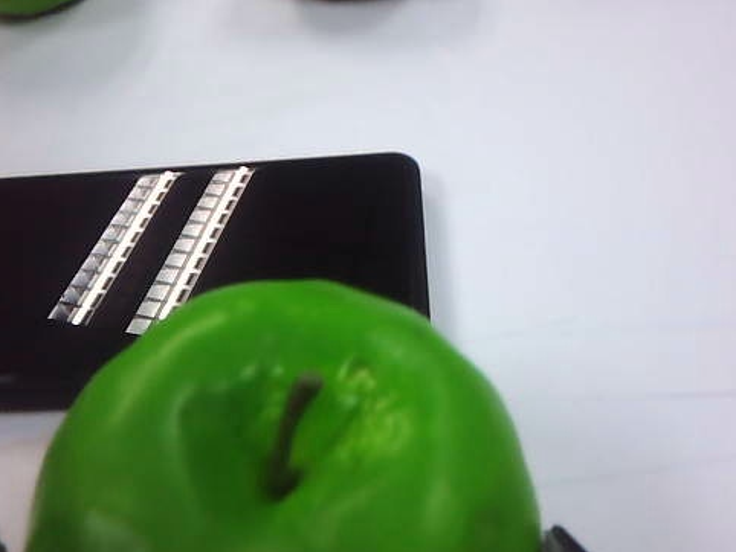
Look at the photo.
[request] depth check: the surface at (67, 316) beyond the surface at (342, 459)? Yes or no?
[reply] yes
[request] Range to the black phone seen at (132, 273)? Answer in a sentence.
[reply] The camera sees the black phone seen at (132, 273) at a depth of 19.1 centimetres.
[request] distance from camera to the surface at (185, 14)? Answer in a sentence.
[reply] From the viewpoint of this photo, the surface at (185, 14) is 29.5 centimetres away.
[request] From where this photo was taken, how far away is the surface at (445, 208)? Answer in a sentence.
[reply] The z-distance from the camera to the surface at (445, 208) is 21.1 centimetres.
